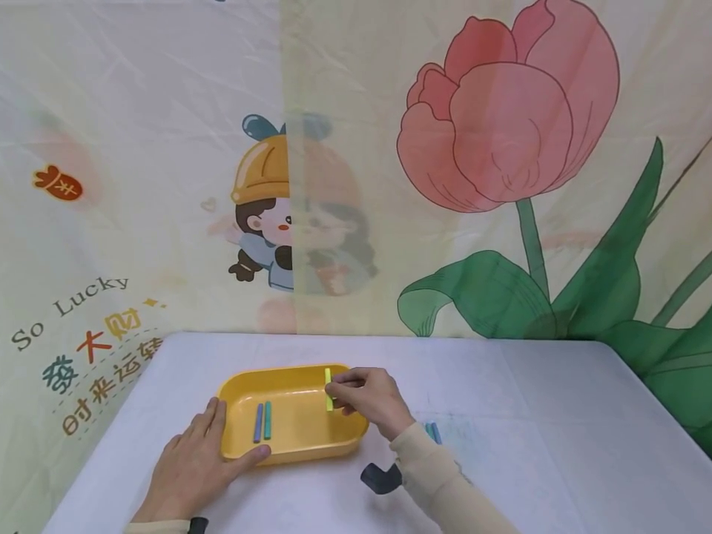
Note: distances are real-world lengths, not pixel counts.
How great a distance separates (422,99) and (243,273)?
461mm

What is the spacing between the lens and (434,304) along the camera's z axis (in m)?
0.729

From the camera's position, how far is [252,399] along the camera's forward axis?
2.033 feet

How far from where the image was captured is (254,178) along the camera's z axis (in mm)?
555

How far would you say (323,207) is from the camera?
568 millimetres

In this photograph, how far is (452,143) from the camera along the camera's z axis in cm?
50.2

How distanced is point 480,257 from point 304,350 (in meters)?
0.429

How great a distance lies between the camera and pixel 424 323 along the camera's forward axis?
76.5 cm

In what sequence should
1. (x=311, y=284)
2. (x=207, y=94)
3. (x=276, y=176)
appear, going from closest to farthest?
(x=207, y=94)
(x=276, y=176)
(x=311, y=284)

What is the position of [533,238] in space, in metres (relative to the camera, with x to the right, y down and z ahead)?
(0.306, -0.054, 0.612)

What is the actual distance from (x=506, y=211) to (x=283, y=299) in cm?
45.6

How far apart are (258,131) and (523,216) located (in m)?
0.450

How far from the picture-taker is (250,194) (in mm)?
576

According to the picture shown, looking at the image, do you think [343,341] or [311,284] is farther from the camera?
[343,341]

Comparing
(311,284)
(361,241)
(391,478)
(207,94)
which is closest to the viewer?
(391,478)

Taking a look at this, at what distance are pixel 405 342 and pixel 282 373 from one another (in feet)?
0.923

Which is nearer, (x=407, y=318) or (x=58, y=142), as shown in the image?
(x=58, y=142)

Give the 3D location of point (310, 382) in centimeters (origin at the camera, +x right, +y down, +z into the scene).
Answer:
(-8.9, 25.1, 68.1)

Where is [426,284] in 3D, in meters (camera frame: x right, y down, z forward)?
(0.138, 0.038, 0.687)

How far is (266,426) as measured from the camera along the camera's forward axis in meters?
0.587

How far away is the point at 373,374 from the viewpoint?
1.682 feet

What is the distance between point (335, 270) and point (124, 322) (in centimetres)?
44.8

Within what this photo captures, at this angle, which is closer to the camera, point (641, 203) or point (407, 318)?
point (641, 203)
